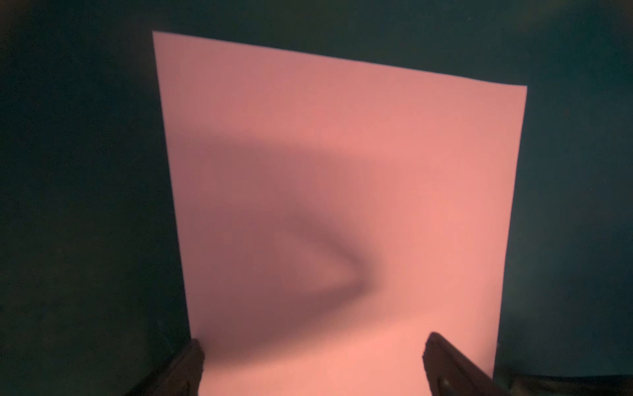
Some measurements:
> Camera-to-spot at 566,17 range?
~5.1 inches
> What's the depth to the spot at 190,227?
~3.4 inches
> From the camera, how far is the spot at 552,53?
~5.1 inches
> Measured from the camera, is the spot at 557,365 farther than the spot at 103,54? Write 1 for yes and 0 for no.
1
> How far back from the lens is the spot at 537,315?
~6.5 inches
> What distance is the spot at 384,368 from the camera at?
~5.0 inches
